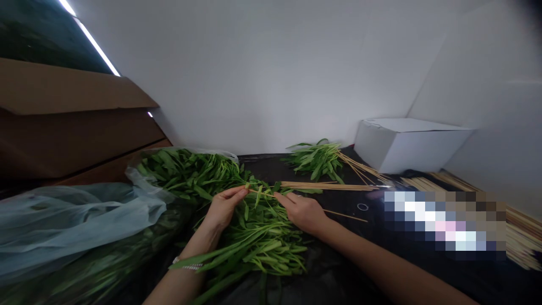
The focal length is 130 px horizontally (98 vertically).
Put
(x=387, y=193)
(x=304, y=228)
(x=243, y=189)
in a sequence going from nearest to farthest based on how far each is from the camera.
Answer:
(x=304, y=228) → (x=243, y=189) → (x=387, y=193)

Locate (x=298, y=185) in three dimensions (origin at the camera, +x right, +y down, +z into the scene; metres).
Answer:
(0.082, 0.145, 0.469)

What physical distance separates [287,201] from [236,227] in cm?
14.6

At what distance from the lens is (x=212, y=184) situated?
0.48 m

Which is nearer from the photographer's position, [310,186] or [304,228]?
[304,228]

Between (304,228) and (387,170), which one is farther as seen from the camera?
(387,170)

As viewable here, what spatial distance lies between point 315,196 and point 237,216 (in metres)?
0.24

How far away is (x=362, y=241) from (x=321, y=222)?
7.7 cm

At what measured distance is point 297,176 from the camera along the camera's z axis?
20.90 inches

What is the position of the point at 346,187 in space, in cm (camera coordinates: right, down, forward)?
(23.2, 14.1, 43.1)

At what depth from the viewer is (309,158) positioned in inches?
23.41

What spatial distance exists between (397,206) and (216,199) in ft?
1.57

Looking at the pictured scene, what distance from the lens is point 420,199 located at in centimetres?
32.1

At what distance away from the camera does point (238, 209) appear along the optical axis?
13.88 inches

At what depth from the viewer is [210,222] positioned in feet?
0.88

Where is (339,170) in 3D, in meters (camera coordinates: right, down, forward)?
(0.257, 0.085, 0.537)

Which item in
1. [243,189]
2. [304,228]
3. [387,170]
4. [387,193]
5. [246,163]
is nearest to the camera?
[304,228]

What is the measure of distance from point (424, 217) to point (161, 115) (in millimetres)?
1036

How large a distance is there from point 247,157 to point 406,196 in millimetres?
648

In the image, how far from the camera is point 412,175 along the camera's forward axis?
1.495 ft

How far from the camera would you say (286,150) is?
2.396ft

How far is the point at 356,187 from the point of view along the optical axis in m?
0.43
